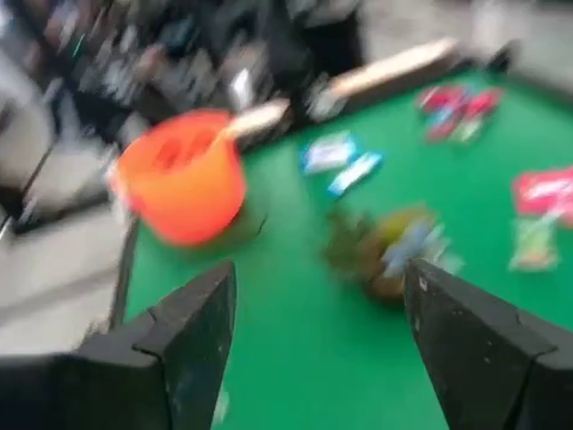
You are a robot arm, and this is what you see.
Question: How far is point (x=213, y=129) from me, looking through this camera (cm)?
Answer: 62.2 cm from the camera.

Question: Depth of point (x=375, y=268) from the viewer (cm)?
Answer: 35.6 cm from the camera.

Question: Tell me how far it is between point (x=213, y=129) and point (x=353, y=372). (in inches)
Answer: Around 16.7 in, point to point.

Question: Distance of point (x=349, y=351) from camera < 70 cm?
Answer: Yes

